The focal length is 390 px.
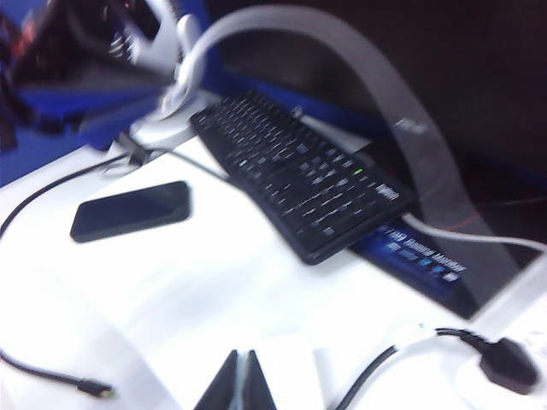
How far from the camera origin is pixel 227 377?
93 mm

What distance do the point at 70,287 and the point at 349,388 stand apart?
1.314 feet

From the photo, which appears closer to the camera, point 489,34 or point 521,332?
point 489,34

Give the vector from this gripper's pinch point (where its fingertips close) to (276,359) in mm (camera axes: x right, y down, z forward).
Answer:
(7, 99, 247)

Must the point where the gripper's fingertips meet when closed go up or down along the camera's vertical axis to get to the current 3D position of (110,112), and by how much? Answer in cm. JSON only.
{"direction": "up", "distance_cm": 9.3}

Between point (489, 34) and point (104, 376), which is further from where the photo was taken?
point (104, 376)

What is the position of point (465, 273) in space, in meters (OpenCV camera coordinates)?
(0.192, 0.072, 0.401)

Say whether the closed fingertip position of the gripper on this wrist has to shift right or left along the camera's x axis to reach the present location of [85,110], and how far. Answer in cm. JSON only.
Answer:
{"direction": "left", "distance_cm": 11.3}

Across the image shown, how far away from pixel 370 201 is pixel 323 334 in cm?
16.2

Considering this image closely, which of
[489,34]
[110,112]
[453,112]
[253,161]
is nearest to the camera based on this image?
[110,112]

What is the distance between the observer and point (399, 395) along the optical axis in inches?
12.91

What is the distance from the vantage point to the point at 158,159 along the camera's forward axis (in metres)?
0.666

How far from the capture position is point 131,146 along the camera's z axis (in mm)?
300

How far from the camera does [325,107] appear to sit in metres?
0.644

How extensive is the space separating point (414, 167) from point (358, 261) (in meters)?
0.137

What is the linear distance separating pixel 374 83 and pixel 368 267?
196mm

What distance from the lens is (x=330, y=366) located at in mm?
357

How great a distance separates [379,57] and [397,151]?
8.62 inches

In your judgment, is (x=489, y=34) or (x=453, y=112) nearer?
(x=489, y=34)

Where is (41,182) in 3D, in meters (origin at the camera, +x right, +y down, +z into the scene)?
(-0.463, -0.042, 0.763)

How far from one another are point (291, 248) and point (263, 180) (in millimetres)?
125

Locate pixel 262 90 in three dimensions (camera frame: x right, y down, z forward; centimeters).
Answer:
(-3.0, -21.6, 73.7)

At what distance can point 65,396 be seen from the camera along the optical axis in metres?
0.424

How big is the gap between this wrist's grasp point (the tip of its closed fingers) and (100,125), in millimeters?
199

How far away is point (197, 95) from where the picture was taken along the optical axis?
2.741 feet

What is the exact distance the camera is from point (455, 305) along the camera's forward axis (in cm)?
37.7

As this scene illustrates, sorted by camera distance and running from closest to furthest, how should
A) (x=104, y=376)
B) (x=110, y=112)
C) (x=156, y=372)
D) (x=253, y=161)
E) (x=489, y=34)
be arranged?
(x=110, y=112), (x=489, y=34), (x=156, y=372), (x=104, y=376), (x=253, y=161)
